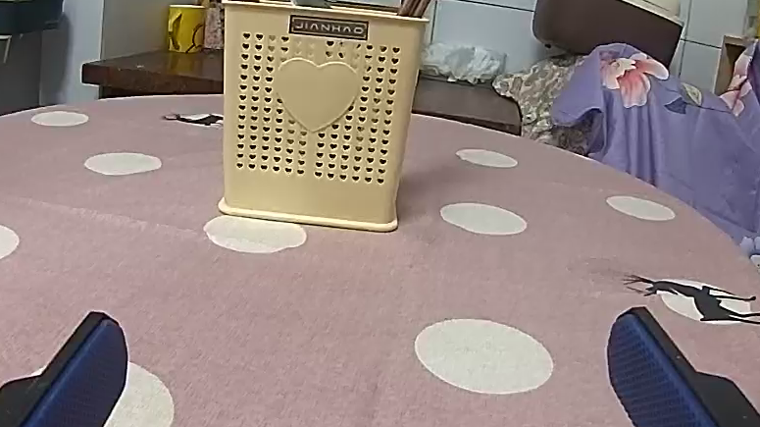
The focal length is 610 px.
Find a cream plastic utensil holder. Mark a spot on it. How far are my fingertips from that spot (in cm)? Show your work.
Where the fingertips would meet: at (371, 309), depth ≈ 12.9 cm
Cream plastic utensil holder: at (318, 87), depth ≈ 41.1 cm
Forward = object depth - fingertip depth = 41.1 - 12.9 = 28.2 cm
Right of the fingertips ≈ -3.4 cm
Down from the fingertips ≈ -7.4 cm
Total distance = sqrt(forward^2 + right^2 + down^2) = sqrt(28.2^2 + (-3.4)^2 + (-7.4)^2) = 29.4 cm
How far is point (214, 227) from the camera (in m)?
0.411
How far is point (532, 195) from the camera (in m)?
0.557
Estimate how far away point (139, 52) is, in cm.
123.4
